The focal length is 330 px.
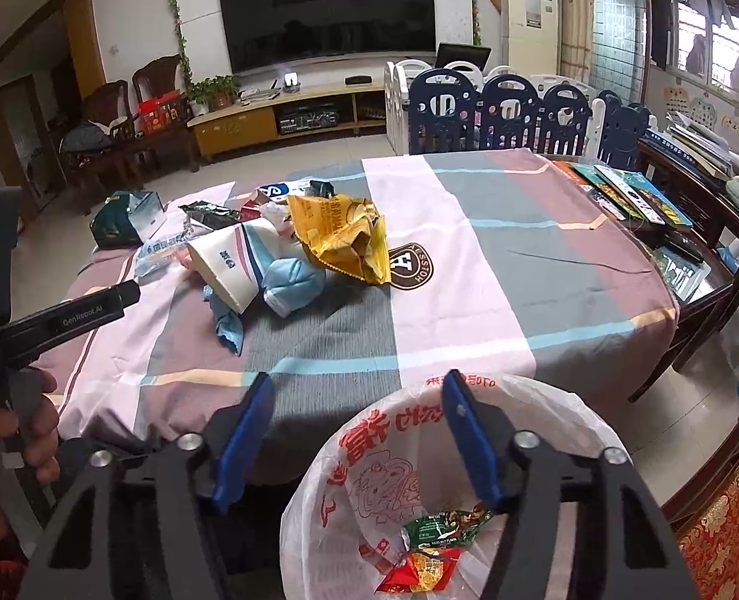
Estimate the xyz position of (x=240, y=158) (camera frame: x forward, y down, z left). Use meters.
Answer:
(2.158, -1.074, 0.973)

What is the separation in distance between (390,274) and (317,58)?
8.371 ft

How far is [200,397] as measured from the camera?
0.268 m

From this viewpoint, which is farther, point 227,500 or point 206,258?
point 206,258

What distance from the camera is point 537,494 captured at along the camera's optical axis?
0.203 ft

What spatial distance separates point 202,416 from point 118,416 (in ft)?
0.349

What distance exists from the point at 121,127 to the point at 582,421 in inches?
118.24

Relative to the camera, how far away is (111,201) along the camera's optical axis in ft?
1.522

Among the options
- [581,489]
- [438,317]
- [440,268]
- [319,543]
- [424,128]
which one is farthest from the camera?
[424,128]

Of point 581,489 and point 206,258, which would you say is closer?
point 581,489

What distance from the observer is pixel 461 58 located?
2.041 metres

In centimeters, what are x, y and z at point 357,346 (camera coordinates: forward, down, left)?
(30.7, 4.4, 1.2)

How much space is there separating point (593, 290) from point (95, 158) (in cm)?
311.0

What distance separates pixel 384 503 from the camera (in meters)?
0.294

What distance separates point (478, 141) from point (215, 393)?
1.709 meters

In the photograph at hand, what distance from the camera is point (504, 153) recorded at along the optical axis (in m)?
0.659

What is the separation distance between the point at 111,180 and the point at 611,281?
343.5cm

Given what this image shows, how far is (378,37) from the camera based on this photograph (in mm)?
1968

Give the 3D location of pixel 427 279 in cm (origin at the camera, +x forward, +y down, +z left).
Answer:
(36.8, -2.3, -6.7)

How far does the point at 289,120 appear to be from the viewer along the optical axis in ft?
6.748

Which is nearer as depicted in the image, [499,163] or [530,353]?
[530,353]

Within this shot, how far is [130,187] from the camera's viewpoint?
79.41 inches

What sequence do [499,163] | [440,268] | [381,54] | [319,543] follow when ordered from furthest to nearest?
[381,54] > [499,163] > [440,268] > [319,543]
